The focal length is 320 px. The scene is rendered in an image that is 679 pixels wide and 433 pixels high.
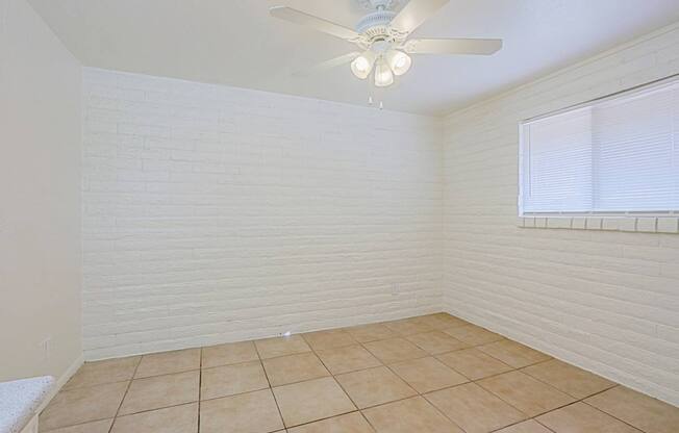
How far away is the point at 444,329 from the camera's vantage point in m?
3.30

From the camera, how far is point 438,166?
3.85 metres

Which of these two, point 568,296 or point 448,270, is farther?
point 448,270

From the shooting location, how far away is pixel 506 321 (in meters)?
3.06

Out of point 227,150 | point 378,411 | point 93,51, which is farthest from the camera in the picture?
point 227,150

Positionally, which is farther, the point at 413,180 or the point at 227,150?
the point at 413,180

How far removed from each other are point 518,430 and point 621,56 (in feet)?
8.27

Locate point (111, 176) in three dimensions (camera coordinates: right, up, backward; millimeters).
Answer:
(-1830, 322, -2578)

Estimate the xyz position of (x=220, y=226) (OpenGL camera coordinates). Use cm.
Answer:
(-108, -9, -290)

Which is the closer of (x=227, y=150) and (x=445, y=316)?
(x=227, y=150)

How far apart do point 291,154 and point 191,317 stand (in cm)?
174

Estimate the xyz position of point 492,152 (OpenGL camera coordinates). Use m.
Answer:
(1.54, 0.64, -3.23)

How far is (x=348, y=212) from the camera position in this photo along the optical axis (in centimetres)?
339

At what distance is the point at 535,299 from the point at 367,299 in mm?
1573

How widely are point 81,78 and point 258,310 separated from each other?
2.38m

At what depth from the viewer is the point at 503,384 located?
7.34 ft

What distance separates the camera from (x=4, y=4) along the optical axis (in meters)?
1.62

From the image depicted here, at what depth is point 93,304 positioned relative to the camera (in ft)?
8.33

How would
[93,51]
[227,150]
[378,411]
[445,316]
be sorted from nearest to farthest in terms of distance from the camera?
[378,411]
[93,51]
[227,150]
[445,316]

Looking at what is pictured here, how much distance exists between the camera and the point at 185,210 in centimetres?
279

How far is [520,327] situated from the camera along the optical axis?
2.93m

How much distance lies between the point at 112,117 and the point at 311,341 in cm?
254

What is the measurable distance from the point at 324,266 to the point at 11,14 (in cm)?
273
